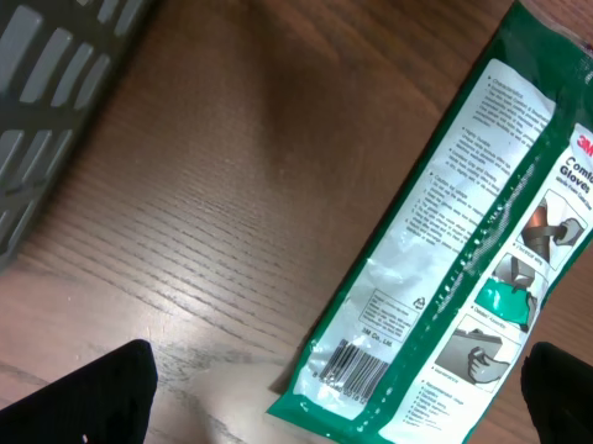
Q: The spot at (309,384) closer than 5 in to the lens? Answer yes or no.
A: No
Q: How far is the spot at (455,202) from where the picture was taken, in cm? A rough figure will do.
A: 24 cm
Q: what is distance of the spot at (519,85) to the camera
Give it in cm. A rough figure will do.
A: 23 cm
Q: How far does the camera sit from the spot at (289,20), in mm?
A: 229 mm
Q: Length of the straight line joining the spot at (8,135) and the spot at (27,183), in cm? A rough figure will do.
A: 5 cm
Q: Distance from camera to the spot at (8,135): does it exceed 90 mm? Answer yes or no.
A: Yes
